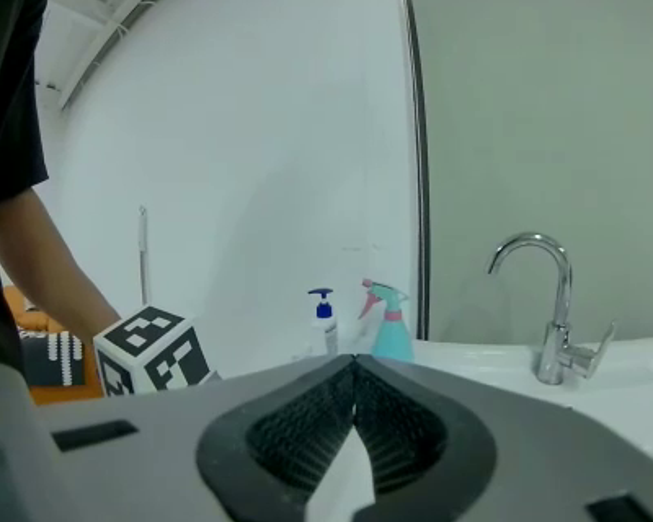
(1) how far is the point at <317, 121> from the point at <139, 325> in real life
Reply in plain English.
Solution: Straight-line distance, the point at <139, 325> to the point at <317, 121>: 21.2 inches.
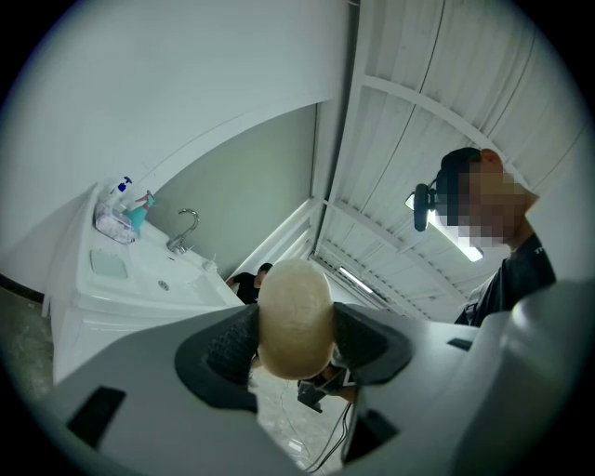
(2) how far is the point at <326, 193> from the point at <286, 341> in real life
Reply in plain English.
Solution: Straight-line distance, the point at <286, 341> to the point at <326, 193>: 96.0 inches.
